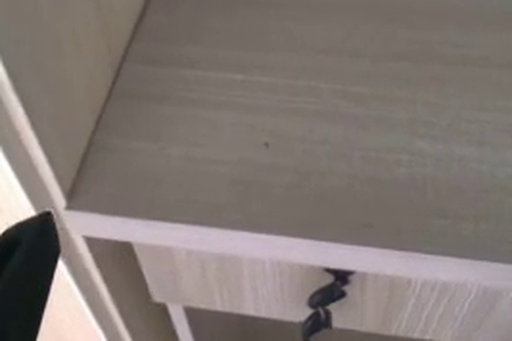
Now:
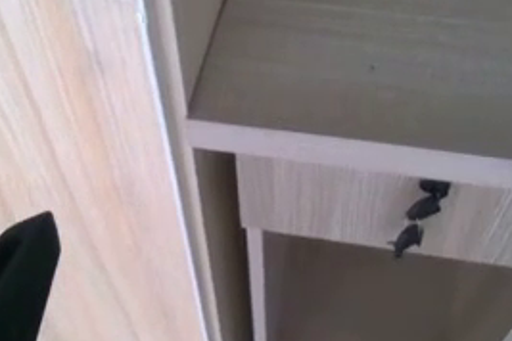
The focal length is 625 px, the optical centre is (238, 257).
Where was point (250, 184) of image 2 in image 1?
[153, 268]
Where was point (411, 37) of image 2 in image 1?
[313, 109]
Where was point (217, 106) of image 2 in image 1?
[99, 195]
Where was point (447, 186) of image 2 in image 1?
[349, 275]
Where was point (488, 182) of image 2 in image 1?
[389, 272]
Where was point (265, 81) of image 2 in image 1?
[153, 163]
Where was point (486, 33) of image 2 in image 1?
[393, 103]
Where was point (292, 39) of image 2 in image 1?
[186, 114]
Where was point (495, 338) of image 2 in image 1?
out of view
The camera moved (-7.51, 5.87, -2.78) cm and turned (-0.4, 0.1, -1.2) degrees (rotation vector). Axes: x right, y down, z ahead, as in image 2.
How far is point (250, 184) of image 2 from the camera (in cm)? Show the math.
Same point in image 1: (153, 268)
Lens distortion: small
Without the rotation = (153, 268) rotated by (0.4, -0.1, 1.2) degrees = (152, 262)
Parallax in x = 152 - 250 = -98 px
Pixels from centre = 152 - 238 = -86 px
Depth = (focal length * move right - pixels from centre * move ahead) / parallax = (625 * (-7.51) - (-86) * (-2.78)) / (-98) = (-4693.75 - 239.08) / (-98) = -4932.83 / (-98) = 50.3 cm
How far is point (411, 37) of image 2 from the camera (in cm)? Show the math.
Same point in image 1: (313, 109)
Lens distortion: small
Without the rotation = (313, 109) rotated by (0.4, -0.1, 1.2) degrees = (315, 106)
Parallax in x = 315 - 411 = -96 px
Pixels from centre = 315 - 238 = 77 px
Depth = (focal length * move right - pixels from centre * move ahead) / parallax = (625 * (-7.51) - 77 * (-2.78)) / (-96) = (-4693.75 - (-214.06)) / (-96) = -4479.69 / (-96) = 46.7 cm
